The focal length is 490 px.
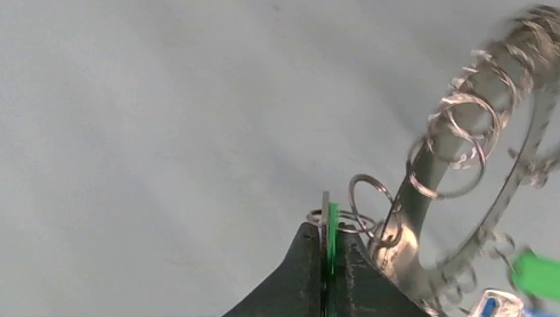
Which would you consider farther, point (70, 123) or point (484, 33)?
point (70, 123)

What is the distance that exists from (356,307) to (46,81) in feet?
1.84

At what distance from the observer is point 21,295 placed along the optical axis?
1.964 ft

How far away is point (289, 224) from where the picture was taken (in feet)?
1.52

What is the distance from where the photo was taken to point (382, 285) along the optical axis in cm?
9.2

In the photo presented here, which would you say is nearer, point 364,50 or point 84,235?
point 364,50

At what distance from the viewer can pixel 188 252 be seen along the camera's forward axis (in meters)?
0.51

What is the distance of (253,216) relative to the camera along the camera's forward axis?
47.8cm

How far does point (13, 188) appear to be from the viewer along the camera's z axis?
593 millimetres

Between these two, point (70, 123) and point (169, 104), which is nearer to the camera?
point (169, 104)

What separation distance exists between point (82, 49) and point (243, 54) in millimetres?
187

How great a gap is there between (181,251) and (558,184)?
1.178 feet

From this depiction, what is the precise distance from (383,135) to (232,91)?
15.3 cm

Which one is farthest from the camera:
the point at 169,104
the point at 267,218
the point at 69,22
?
the point at 69,22

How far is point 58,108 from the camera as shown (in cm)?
56.1

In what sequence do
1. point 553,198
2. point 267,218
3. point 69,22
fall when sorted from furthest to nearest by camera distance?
point 69,22, point 267,218, point 553,198

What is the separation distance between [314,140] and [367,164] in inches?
2.15

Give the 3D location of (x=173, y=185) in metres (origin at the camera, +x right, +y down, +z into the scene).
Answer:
(-0.105, 0.027, 0.511)

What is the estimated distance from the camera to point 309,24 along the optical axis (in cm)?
44.6

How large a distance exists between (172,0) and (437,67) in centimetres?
26.7

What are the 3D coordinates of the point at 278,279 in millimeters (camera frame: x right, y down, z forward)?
(0, 24, 97)

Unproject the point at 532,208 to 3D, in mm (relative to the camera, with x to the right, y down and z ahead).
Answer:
(207, 41, 380)

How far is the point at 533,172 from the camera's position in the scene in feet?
1.24
